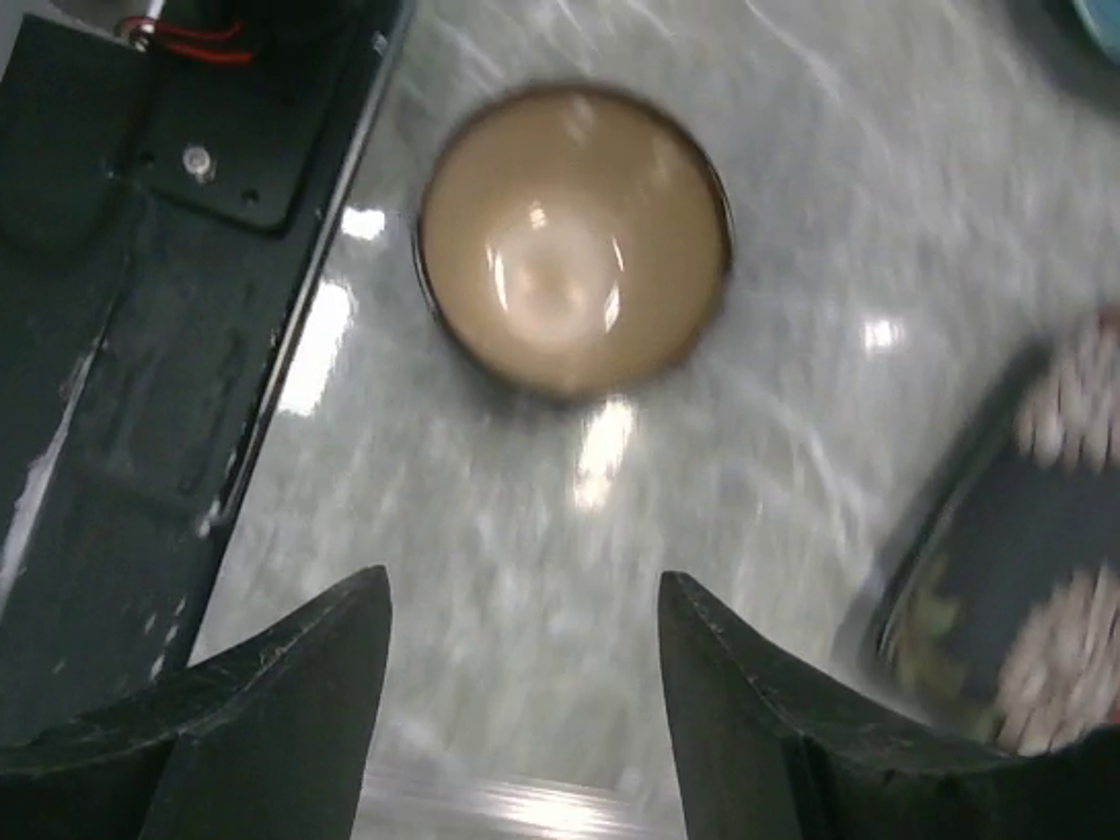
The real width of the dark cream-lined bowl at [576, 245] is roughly 4.2 inches.
